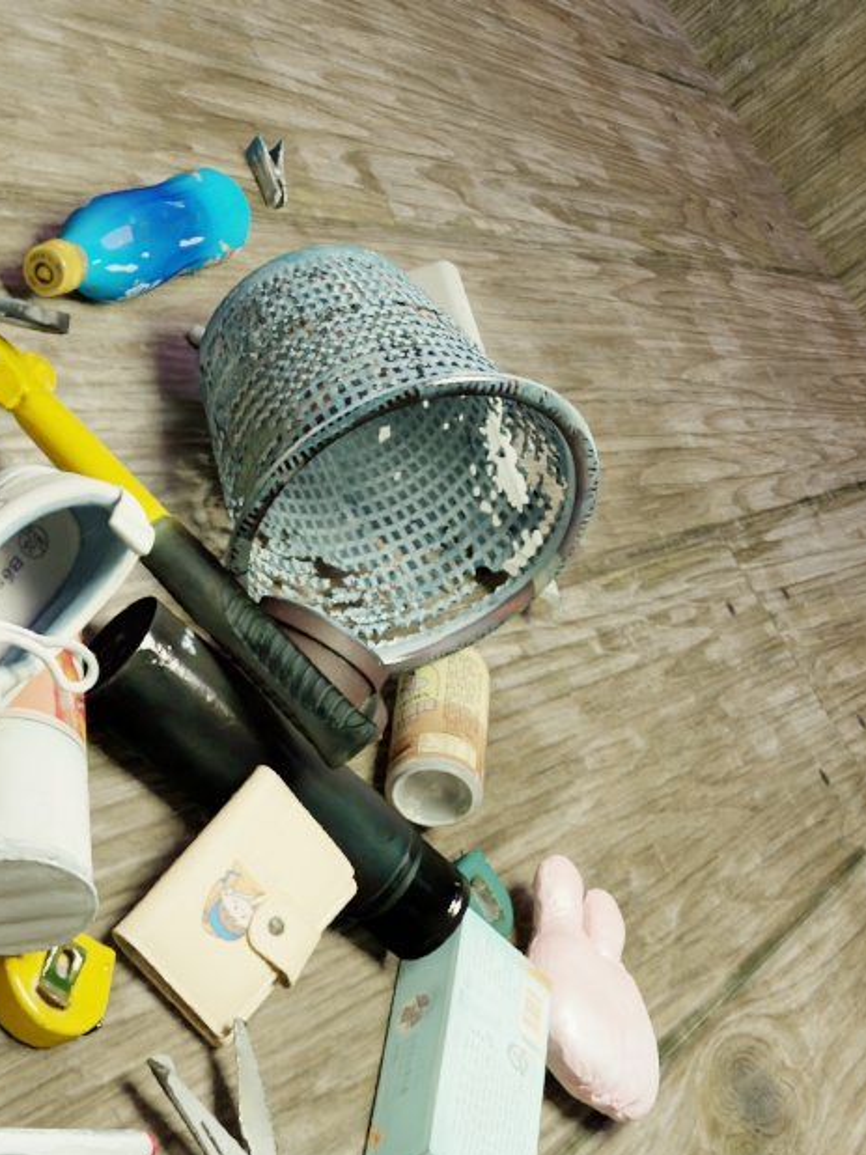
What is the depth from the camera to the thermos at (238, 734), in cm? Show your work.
Opposite edges: (96, 636), (450, 936)
Real size parallel to the image plane ≈ 24.6 cm
Size in the image = √((450 − 96)² + (936 − 636)²) = 464 px
Focal length ≈ 1710 px
Depth = focal length × real size / size in the image = 1710 × 24.6 / 464 = 90.7 cm
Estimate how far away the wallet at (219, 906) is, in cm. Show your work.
Opposite edges: (320, 824), (168, 996)
Real size parallel to the image plane ≈ 11.1 cm
Size in the image = √((320 − 168)² + (996 − 824)²) = 230 px
Depth = focal length × real size / size in the image = 1710 × 11.1 / 230 = 82.5 cm
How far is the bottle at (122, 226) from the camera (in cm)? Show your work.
Opposite edges: (22, 272), (251, 210)
Real size parallel to the image plane ≈ 14.8 cm
Size in the image = √((251 − 22)² + (272 − 210)²) = 237 px
Depth = focal length × real size / size in the image = 1710 × 14.8 / 237 = 106.8 cm
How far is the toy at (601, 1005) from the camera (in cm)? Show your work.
Opposite edges: (566, 857), (615, 1121)
Real size parallel to the image plane ≈ 16.2 cm
Size in the image = √((615 − 566)² + (1121 − 857)²) = 269 px
Depth = focal length × real size / size in the image = 1710 × 16.2 / 269 = 103.0 cm
